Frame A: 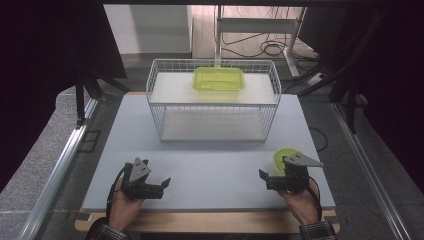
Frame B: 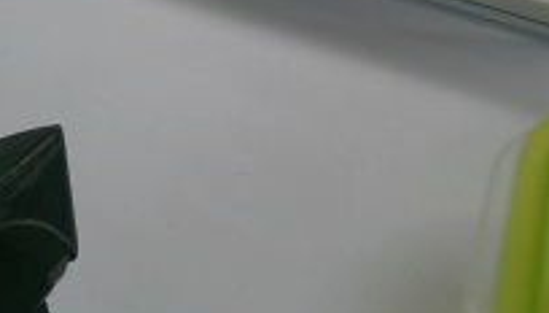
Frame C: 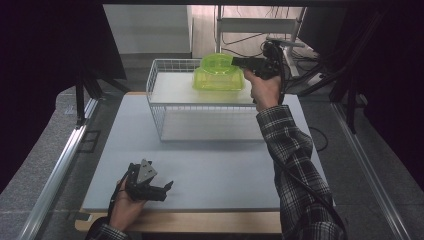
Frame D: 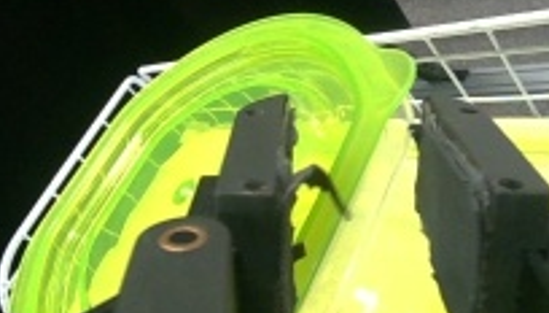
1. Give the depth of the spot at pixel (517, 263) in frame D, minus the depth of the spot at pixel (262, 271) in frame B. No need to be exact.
-107 millimetres
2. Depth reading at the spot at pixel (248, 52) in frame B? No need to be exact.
Approx. 239 millimetres
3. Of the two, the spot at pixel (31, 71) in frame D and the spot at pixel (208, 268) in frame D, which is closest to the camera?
The spot at pixel (208, 268) in frame D
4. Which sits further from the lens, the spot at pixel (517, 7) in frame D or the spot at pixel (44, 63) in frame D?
The spot at pixel (517, 7) in frame D
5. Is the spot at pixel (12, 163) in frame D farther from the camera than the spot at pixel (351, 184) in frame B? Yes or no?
Yes
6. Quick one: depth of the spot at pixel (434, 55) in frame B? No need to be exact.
Approx. 226 millimetres
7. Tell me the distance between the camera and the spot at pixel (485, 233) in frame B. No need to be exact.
Approx. 180 millimetres
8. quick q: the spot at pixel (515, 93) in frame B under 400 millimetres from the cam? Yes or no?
Yes
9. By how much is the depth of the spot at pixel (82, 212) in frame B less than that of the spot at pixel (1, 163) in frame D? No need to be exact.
964 millimetres
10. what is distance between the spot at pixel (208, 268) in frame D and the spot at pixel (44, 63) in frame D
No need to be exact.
Approx. 1242 millimetres
